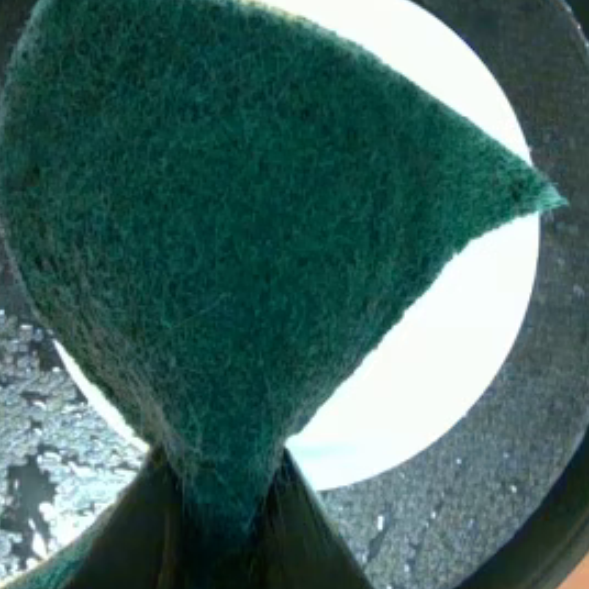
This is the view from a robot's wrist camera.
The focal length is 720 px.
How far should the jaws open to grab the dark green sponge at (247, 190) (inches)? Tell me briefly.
The estimated width of the dark green sponge at (247, 190) is 2 inches.

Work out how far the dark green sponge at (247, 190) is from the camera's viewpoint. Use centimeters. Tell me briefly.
Looking through the camera, the dark green sponge at (247, 190) is about 8 centimeters away.

